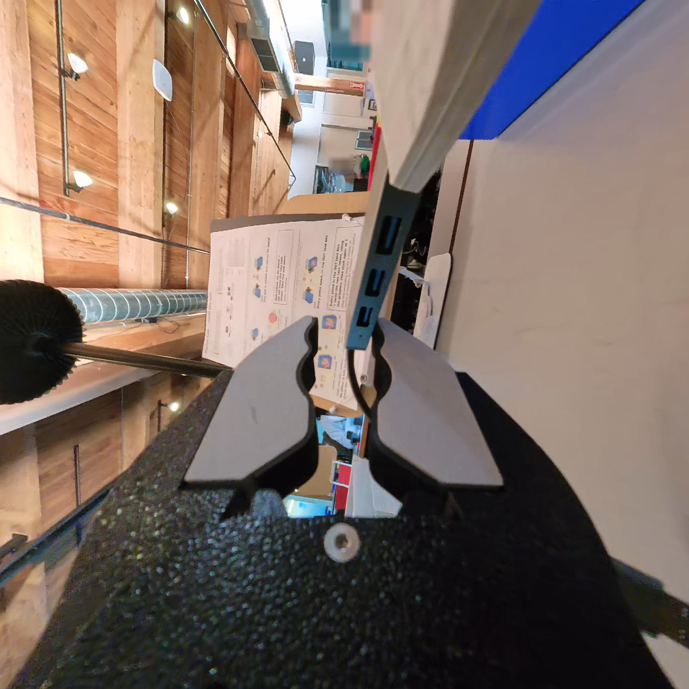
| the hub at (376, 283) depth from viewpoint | 3.8 inches |
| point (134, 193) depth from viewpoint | 118.2 inches |
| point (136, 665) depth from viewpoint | 1.5 inches |
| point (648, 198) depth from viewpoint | 5.3 inches |
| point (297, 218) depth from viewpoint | 19.0 inches |
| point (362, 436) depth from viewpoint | 69.9 inches |
